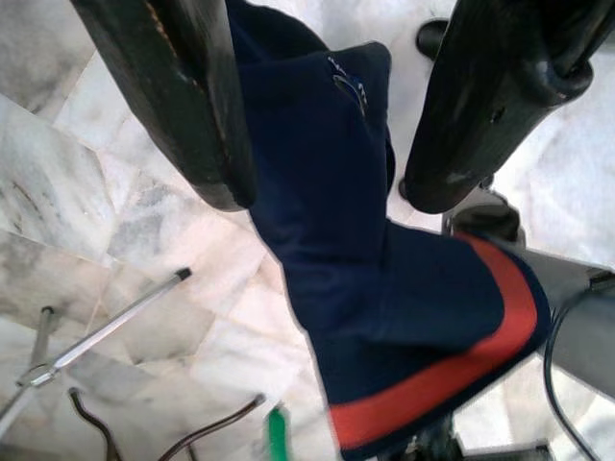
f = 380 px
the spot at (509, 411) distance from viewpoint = 1083 mm
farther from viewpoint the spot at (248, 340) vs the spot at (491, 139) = the spot at (248, 340)
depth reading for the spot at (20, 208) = 916 mm
